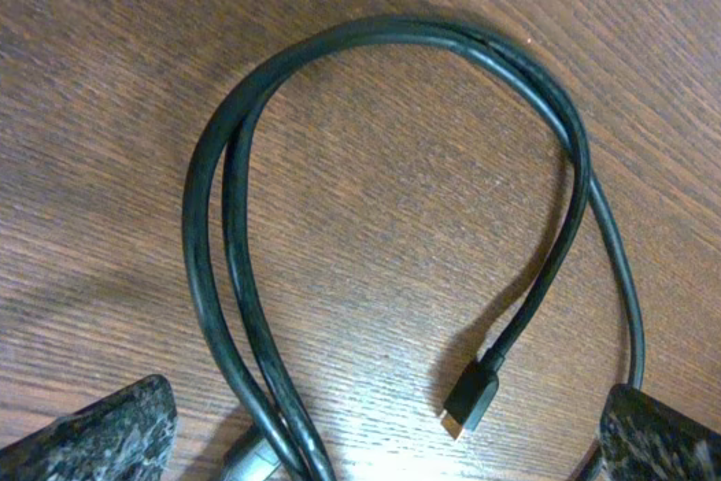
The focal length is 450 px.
What forward distance along the gripper's axis separates the fingertips from the small plug near <473, 392>? Answer in cm.
5.4 cm
Left or right: where is the small plug near <473, 392> relative to the jaws?
right
